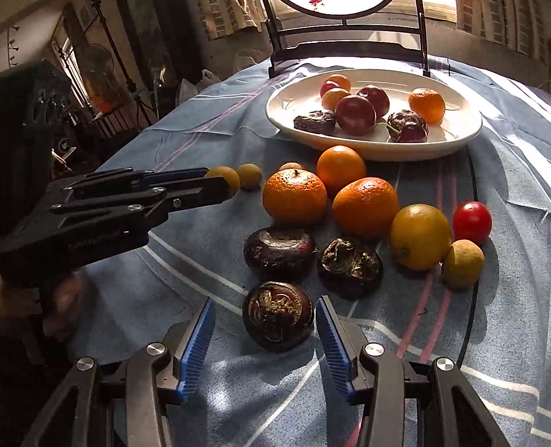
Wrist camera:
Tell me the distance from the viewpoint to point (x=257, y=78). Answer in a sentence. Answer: The distance from the camera to point (x=257, y=78) is 50.9 centimeters.
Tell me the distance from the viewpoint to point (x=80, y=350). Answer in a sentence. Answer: The distance from the camera to point (x=80, y=350) is 11.5 centimeters.
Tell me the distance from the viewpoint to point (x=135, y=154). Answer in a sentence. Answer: The distance from the camera to point (x=135, y=154) is 35.9 centimeters.
